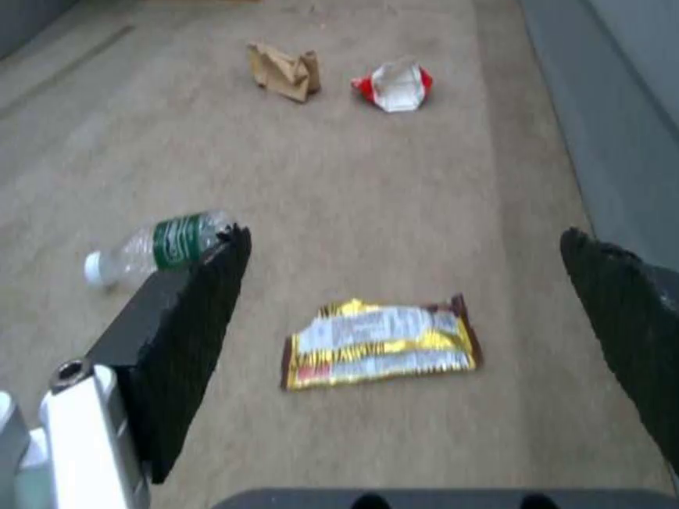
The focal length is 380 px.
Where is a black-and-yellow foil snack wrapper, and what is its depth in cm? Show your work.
Location: (380, 343)
Opposite edges: (285, 349), (470, 328)
Size in pixels = √((470 − 285)² + (349 − 328)²) = 186 px
Actual size ≈ 20.4 cm
Depth = focal length × actual size ÷ size in pixels = 380 × 20.4 ÷ 186 = 41.7 cm
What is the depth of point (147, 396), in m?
0.069
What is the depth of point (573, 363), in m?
0.397
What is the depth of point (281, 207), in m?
0.565
